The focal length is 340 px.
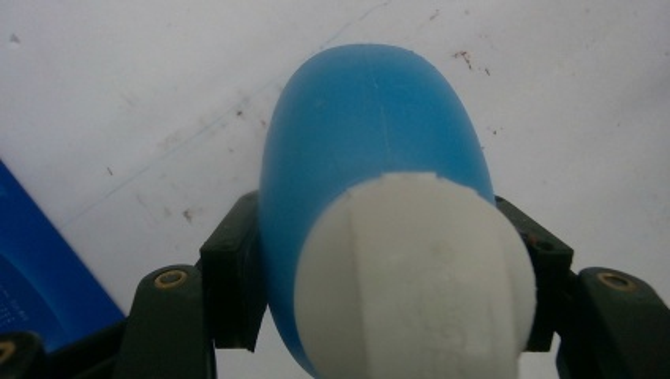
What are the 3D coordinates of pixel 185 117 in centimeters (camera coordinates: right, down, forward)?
(-9.9, -4.8, 22.6)

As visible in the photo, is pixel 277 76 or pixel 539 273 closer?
pixel 539 273

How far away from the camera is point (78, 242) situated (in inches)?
8.96

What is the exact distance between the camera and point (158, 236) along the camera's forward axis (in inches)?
9.04

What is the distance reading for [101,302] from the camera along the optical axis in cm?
22.1

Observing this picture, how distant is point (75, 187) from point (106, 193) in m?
0.021

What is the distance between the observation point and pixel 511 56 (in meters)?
0.233

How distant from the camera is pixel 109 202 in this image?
0.227 metres

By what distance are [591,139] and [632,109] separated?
3.5 centimetres

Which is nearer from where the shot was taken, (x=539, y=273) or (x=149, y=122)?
(x=539, y=273)

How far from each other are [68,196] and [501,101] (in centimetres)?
29.9

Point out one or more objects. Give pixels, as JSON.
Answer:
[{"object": "bottle", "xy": [372, 133]}, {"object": "white cap", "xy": [411, 273]}]

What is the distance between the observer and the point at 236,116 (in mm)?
227

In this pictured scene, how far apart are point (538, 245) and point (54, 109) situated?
0.279 metres

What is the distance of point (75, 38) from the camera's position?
8.68 inches

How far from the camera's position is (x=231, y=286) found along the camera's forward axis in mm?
73

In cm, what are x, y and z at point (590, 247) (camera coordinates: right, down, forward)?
(18.2, 4.1, 24.3)

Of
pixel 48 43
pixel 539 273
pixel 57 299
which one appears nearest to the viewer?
pixel 539 273
